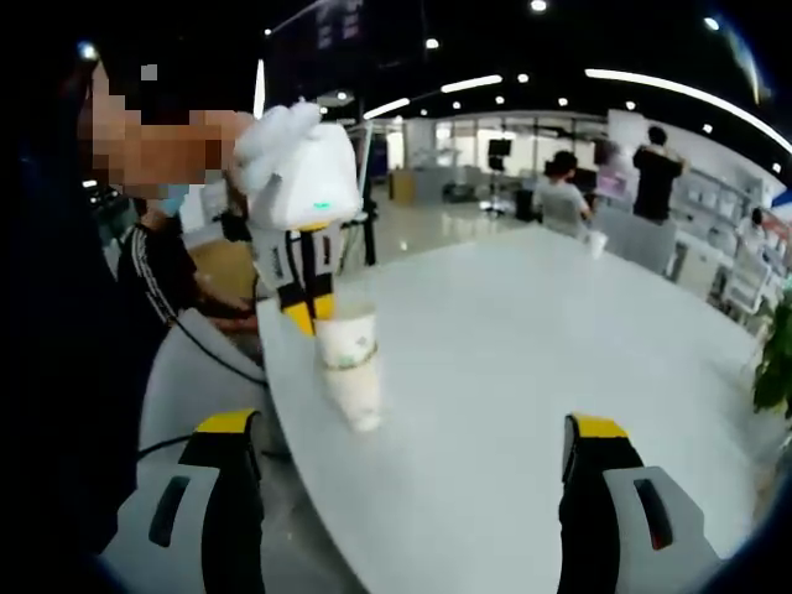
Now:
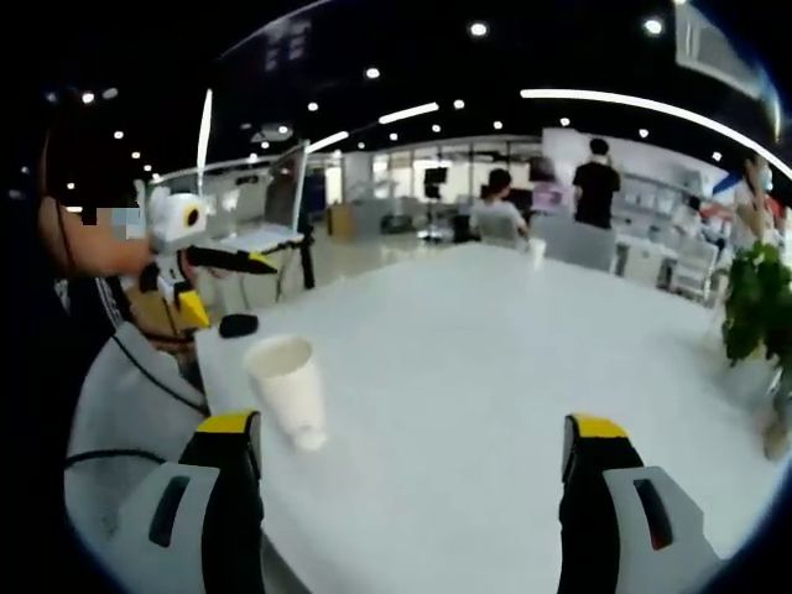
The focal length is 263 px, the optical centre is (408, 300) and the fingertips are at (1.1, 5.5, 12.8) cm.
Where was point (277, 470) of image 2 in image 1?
[334, 452]
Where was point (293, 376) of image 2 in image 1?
[356, 356]
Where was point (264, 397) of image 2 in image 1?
[326, 376]
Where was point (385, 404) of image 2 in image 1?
[436, 392]
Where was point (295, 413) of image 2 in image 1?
[354, 394]
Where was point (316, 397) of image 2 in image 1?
[374, 378]
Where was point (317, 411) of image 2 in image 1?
[374, 392]
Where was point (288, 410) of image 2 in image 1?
[349, 390]
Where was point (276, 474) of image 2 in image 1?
[332, 451]
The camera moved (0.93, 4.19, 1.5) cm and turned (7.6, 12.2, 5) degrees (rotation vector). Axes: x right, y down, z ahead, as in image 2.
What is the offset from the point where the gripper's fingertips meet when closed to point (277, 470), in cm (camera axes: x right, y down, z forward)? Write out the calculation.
Same point in image 1: (334, 452)
Lens distortion: too large to triangulate
Depth ~ 20.9 cm
Right of the camera ~ -13.9 cm
Down from the camera ~ 18.0 cm
Offset = (right, down, depth) - fingertips = (-13.9, 18.0, 20.9) - (1.1, 5.5, 12.8) = (-15.0, 12.5, 8.1) cm
Between the fingers? no
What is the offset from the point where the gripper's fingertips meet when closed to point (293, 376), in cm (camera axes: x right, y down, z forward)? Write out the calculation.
Same point in image 1: (356, 356)
Lens distortion: too large to triangulate
Depth ~ 19.8 cm
Right of the camera ~ -9.6 cm
Down from the camera ~ 6.4 cm
Offset = (right, down, depth) - fingertips = (-9.6, 6.4, 19.8) - (1.1, 5.5, 12.8) = (-10.7, 0.9, 7.0) cm
Between the fingers? no
